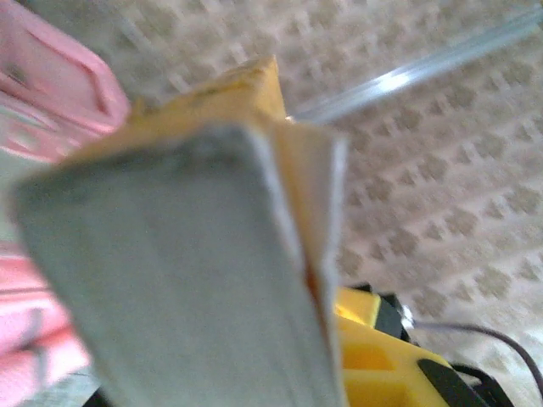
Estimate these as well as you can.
1. From where the camera is, is the bag at <51, 93> the more distant one compared to pixel <298, 34>? Reply YES or NO.
NO
2. distance camera pixel <492, 223>
About 720mm
3. How far away from the viewer does pixel <410, 291> sit?
About 735mm
4. is pixel <111, 34> further away than 300mm from cam
Reply YES or NO.
YES
5. Tell me which of pixel <454, 115> and pixel <52, 393> sits nearer to the lens.
Pixel <52, 393>
6. depth of pixel <345, 91>
About 858mm
7. Distance of pixel <492, 223> relative to the bag at <51, 93>?
About 814mm
